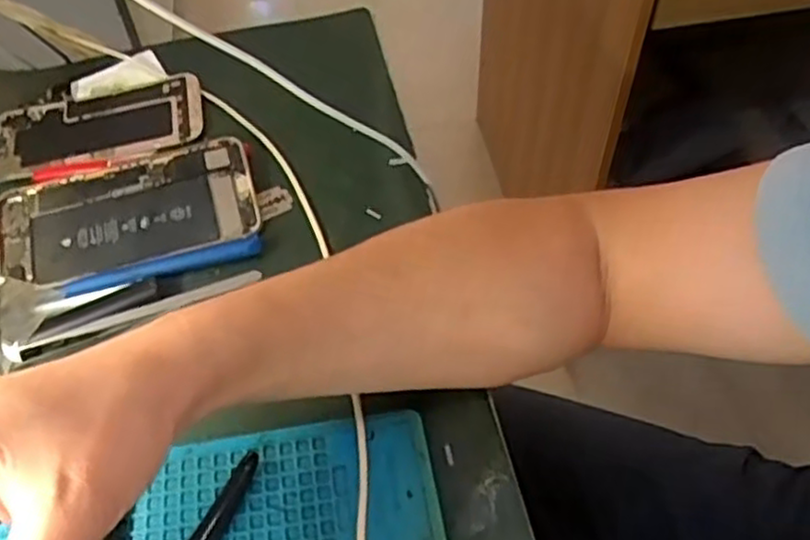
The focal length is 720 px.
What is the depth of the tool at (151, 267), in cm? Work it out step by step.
Edges: (59, 294), (264, 242)
True span parallel to the image plane ≈ 12.2 cm
Span in the image = √((264 − 59)² + (294 − 242)²) = 211 px
Distance from the camera = focal length × true span ÷ span in the image = 720 × 12.2 ÷ 211 = 41.6 cm
